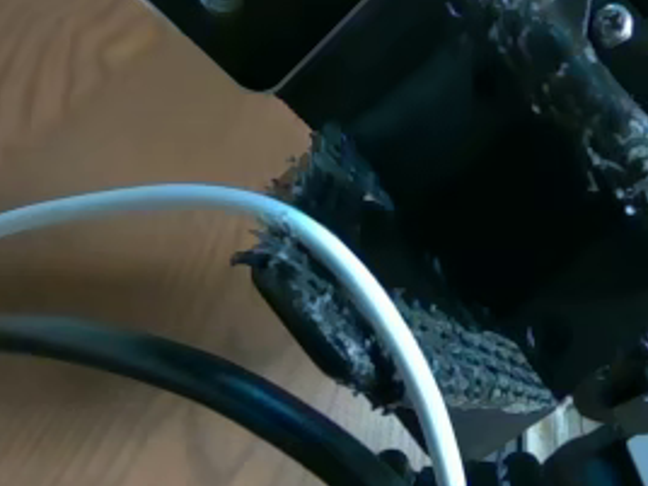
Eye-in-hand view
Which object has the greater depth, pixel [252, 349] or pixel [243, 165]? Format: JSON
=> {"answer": "pixel [243, 165]"}
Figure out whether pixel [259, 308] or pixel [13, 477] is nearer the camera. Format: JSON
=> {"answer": "pixel [13, 477]"}
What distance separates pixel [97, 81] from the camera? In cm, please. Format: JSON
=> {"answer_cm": 67.2}
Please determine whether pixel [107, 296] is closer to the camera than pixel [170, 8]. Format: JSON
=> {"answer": false}
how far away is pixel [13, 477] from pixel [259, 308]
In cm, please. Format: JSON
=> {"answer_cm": 22.2}
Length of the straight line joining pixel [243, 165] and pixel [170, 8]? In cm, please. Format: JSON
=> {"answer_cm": 55.3}
